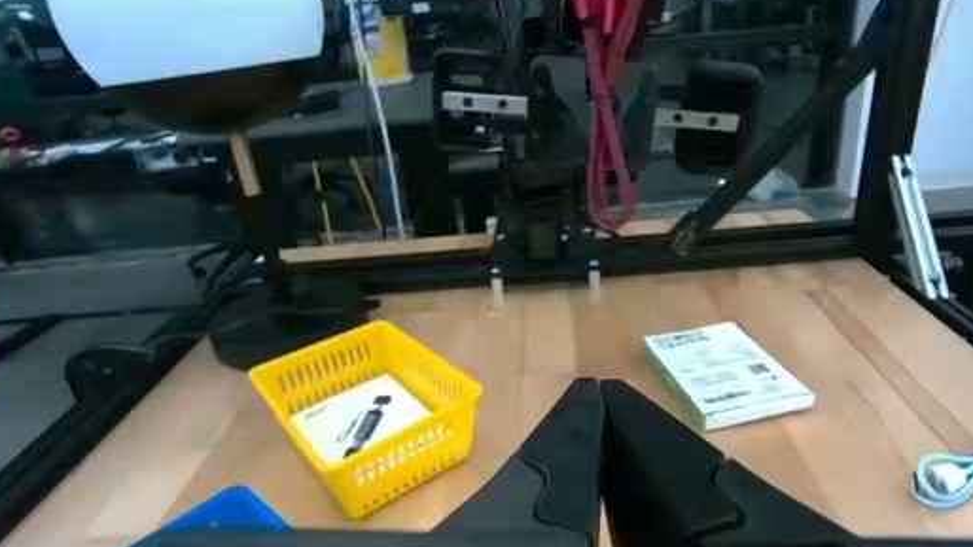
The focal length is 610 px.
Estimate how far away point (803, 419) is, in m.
0.438
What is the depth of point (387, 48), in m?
1.274
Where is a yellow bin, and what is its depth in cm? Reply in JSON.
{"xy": [375, 351], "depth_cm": 50.3}
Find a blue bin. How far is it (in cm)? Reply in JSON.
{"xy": [224, 513], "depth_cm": 32.8}
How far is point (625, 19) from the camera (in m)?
0.232
